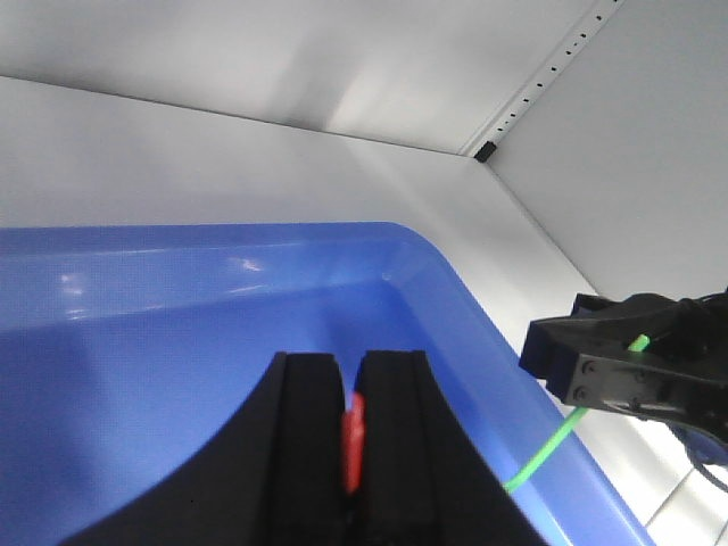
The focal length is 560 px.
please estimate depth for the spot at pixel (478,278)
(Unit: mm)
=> approximately 452 millimetres
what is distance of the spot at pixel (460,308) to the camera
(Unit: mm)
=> approximately 337 millimetres
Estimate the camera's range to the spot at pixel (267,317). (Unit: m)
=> approximately 0.283 metres
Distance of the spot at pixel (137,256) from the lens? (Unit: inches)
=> approximately 9.1 inches
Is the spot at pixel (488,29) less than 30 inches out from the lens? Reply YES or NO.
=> YES
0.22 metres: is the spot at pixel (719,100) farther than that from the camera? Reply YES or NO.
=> YES
